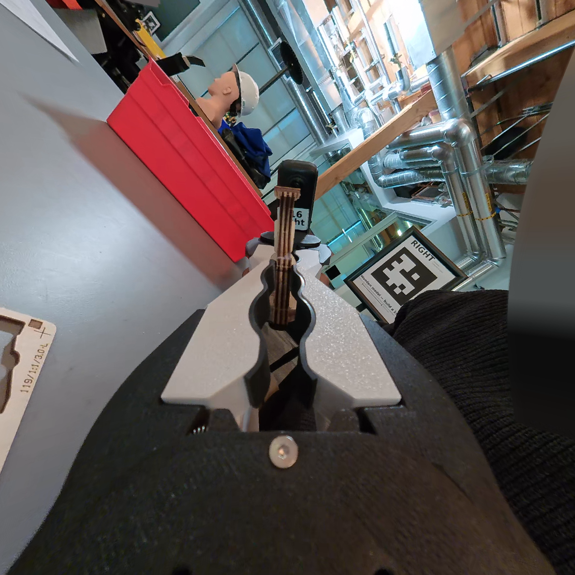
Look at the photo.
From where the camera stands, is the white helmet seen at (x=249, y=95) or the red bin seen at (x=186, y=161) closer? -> The red bin sits closer.
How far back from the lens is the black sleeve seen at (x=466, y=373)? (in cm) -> 24.3cm or so.
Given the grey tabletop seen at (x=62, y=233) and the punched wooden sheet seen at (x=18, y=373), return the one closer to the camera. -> The punched wooden sheet, I think.
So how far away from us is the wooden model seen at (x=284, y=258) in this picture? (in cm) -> It's about 14.2cm away.
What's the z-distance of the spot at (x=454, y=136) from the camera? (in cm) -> Depth: 212.6cm.
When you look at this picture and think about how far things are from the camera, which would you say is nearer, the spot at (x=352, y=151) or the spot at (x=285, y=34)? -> The spot at (x=352, y=151), I think.
